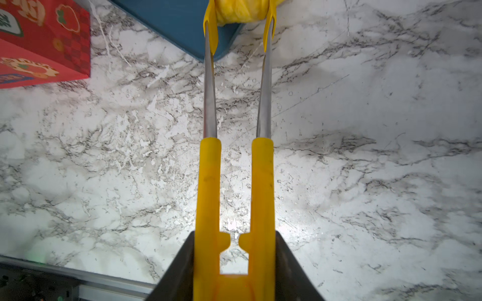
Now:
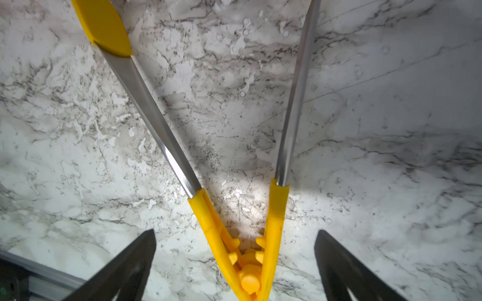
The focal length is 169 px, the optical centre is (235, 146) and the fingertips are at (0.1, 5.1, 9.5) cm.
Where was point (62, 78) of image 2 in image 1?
[108, 135]
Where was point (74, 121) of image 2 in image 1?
[116, 161]
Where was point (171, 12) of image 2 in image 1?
[172, 90]
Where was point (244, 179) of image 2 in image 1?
[225, 180]
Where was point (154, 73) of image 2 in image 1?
[165, 124]
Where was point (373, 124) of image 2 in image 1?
[294, 134]
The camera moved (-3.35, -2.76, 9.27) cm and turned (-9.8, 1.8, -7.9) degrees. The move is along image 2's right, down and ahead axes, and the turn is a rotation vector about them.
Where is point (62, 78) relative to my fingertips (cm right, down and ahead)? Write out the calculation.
Same point in image 1: (108, 135)
Lens distortion: small
With the camera's turn undone = (108, 135) rotated by (9.8, -1.8, 7.9) degrees = (100, 86)
Parallax in x = 100 - 62 = 38 px
Pixels from centre = 100 - 235 = -135 px
Depth = (focal length * move right - pixels from centre * move ahead) / parallax = (169 * (-3.35) - (-135) * 9.27) / 38 = (-566.15 - (-1251.45)) / 38 = 685.3 / 38 = 18.0 cm
Right of the camera ~ -18.4 cm
Down from the camera ~ -6.7 cm
From the fingertips = (right, down, depth) - fingertips = (-18.4, -6.7, 18.0) - (0.1, 5.1, 9.5) = (-18.5, -11.8, 8.5) cm
Would the fingertips close on that exact spot? no
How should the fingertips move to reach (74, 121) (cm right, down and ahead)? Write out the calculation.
Same point in image 1: (116, 161)
Lens distortion: small
With the camera's turn undone = (116, 161) rotated by (9.8, -1.8, 7.9) degrees = (108, 115)
Parallax in x = 108 - 74 = 34 px
Pixels from centre = 108 - 235 = -127 px
Depth = (focal length * move right - pixels from centre * move ahead) / parallax = (169 * (-3.35) - (-127) * 9.27) / 34 = (-566.15 - (-1177.29)) / 34 = 611.14 / 34 = 18.0 cm
Right of the camera ~ -17.1 cm
Down from the camera ~ -2.4 cm
From the fingertips = (right, down, depth) - fingertips = (-17.1, -2.4, 18.0) - (0.1, 5.1, 9.5) = (-17.2, -7.5, 8.5) cm
Would the fingertips close on that exact spot? no
